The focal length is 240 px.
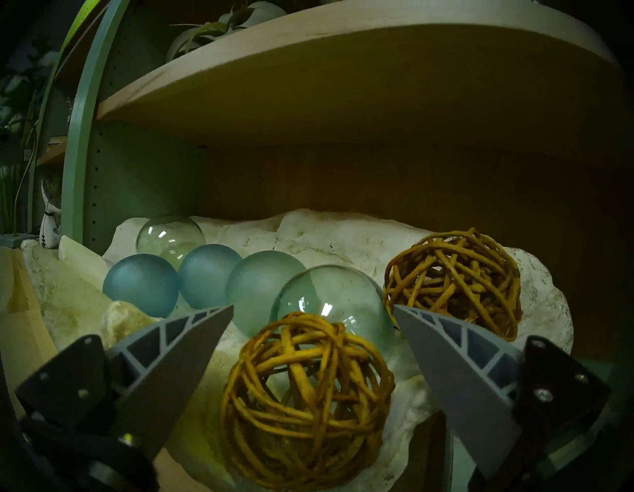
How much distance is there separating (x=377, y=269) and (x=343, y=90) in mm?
179

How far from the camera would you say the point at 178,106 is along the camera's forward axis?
0.936 feet

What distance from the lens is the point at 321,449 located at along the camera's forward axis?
0.075 metres

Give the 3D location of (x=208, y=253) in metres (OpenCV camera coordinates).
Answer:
(-0.136, 0.013, 0.307)

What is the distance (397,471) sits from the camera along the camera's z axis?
82 millimetres

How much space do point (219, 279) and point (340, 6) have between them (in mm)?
289

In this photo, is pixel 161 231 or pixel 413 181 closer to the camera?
pixel 161 231

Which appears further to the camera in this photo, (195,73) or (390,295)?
(195,73)

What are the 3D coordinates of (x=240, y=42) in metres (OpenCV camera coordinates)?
(-0.058, -0.163, 0.172)

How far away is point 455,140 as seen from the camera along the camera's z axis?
1.035 feet

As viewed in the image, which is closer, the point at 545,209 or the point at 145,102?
the point at 145,102

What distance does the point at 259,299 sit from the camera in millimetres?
236

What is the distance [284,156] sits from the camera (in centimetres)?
47.4

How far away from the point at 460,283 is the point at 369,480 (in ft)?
0.323

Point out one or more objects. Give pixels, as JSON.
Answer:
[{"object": "ball", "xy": [307, 381]}]

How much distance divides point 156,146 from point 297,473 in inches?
22.44

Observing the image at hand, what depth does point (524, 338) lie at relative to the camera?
0.123 m

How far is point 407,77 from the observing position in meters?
0.176
